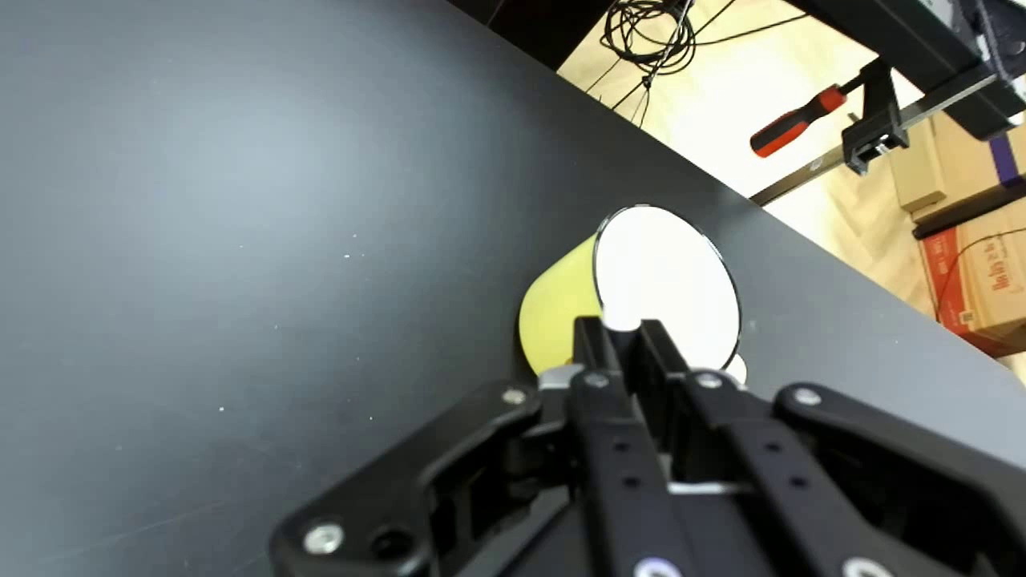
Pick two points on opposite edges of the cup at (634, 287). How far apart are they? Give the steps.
Real size ≈ 11.6 cm
Edge pixels: (526, 290), (735, 285)
Size in pixels = √((735 − 526)² + (290 − 285)²) = 209 px
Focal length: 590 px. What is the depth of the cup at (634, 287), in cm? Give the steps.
Distance from the camera = focal length × real size ÷ size in pixels = 590 × 11.6 ÷ 209 = 32.7 cm
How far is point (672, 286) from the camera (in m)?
0.319
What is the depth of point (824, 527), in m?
0.077
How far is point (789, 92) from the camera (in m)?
2.145
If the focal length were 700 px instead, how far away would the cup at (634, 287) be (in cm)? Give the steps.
Distance from the camera = focal length × real size ÷ size in pixels = 700 × 11.6 ÷ 209 = 38.9 cm
